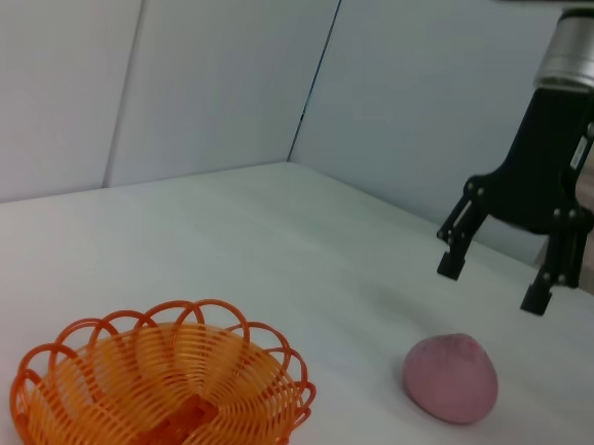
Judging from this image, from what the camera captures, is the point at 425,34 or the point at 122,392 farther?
the point at 425,34

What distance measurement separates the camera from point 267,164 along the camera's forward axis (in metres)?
0.877

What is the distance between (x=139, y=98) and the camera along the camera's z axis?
0.591 m

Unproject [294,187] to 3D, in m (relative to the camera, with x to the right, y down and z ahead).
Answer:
(-0.003, -0.046, 0.820)

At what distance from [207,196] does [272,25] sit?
0.224m

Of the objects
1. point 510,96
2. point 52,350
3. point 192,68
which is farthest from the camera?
point 510,96

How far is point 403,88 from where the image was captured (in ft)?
2.834

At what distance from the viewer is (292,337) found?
459 mm

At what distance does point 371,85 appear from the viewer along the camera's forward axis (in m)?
0.880

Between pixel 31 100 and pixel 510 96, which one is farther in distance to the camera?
pixel 510 96

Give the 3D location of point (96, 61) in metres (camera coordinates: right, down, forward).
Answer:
(-0.169, -0.135, 0.527)

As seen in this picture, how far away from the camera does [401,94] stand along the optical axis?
86.6cm

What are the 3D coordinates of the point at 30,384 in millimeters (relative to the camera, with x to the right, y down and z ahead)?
(-133, 81, 311)

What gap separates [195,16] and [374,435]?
1.402ft

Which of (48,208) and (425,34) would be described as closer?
(48,208)

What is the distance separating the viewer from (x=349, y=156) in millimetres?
914

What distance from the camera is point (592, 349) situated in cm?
62.5

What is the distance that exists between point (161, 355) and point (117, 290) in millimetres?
91

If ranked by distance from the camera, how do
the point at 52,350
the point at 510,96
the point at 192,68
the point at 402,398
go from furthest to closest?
the point at 510,96 > the point at 192,68 > the point at 402,398 > the point at 52,350

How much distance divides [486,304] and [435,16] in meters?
0.396

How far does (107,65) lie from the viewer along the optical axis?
1.771 ft

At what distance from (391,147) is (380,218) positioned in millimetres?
126

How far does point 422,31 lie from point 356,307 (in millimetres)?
456
